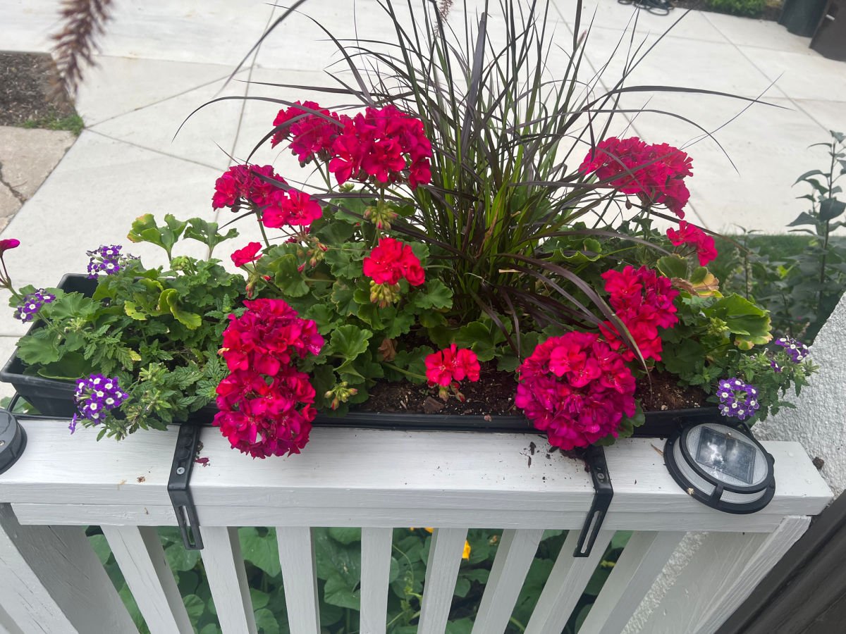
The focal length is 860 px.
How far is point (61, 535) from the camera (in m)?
0.941
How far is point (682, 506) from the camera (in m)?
0.873
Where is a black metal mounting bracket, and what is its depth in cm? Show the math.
Pixel: (182, 485)
Opposite edges: (185, 423), (187, 549)
Span in pixels = √((187 − 185)² + (549 − 423)²) = 126 px
Physical span ≈ 12.5 cm
Distance = focal length × physical span ÷ span in pixels = 860 × 12.5 ÷ 126 = 85.3 cm
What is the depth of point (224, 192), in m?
0.892
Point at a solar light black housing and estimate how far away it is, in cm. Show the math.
Pixel: (722, 466)
Opposite edges: (667, 439), (774, 494)
Span in pixels = √((774 − 667)² + (494 − 439)²) = 120 px
Physical span ≈ 12.2 cm
Distance = focal length × physical span ÷ span in pixels = 860 × 12.2 ÷ 120 = 87.4 cm
